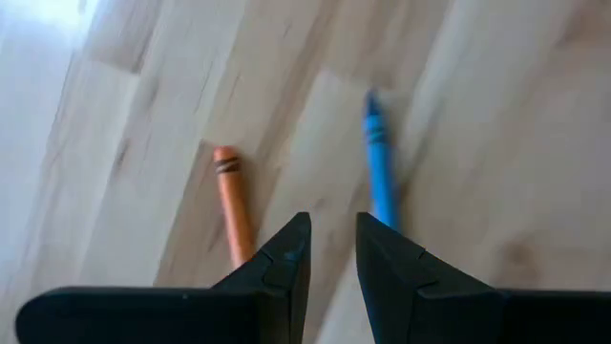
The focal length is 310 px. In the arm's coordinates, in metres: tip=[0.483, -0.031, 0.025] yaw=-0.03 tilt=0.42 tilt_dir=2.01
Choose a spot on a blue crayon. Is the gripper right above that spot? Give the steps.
Blue crayon: pixel (380, 167)
Spot straight below the gripper: (343, 219)
Gap right in the image ≈ 0.015 m
Gap up in the image ≈ 0.021 m
Image right, in the arm's axes = (cos(yaw), sin(yaw)) = (cos(-0.03), sin(-0.03)) = (1.000, -0.030)
Image up, in the arm's axes = (-sin(yaw), cos(yaw)) = (0.030, 1.000)
Move = gap right × image right + gap up × image up = 0.015 × (1.000, -0.030) + 0.021 × (0.030, 1.000) = (0.016, 0.021) m
Target = tip + move = (0.483, -0.031) + (0.016, 0.021) = (0.499, -0.010) m
Length of the move = √(0.016² + 0.021²) = 0.026 m
Lined up (within 0.02 m)? 0.026 ≥ 0.02, so no
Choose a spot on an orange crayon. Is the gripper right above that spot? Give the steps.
Orange crayon: pixel (232, 200)
Spot straight below the gripper: (343, 219)
Gap right in the image ≈ -0.051 m
Gap up in the image ≈ 0.008 m
Image right, in the arm's axes = (cos(yaw), sin(yaw)) = (cos(-0.03), sin(-0.03)) = (1.000, -0.030)
Image up, in the arm's axes = (-sin(yaw), cos(yaw)) = (0.030, 1.000)
Move = gap right × image right + gap up × image up = -0.051 × (1.000, -0.030) + 0.008 × (0.030, 1.000) = (-0.051, 0.010) m
Target = tip + move = (0.483, -0.031) + (-0.051, 0.010) = (0.432, -0.021) m
Length of the move = √((-0.051)² + 0.010²) = 0.052 m
Lined up (within 0.02 m)? 0.052 ≥ 0.02, so no
